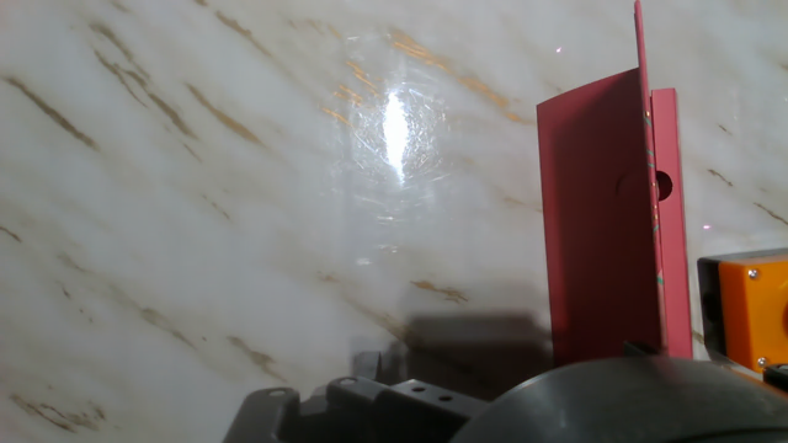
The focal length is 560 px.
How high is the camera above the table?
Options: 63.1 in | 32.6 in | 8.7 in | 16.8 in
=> 16.8 in
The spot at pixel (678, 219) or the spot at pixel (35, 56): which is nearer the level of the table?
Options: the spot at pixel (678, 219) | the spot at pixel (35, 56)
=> the spot at pixel (35, 56)
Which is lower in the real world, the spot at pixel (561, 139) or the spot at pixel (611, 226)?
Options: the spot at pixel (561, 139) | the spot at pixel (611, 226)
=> the spot at pixel (561, 139)
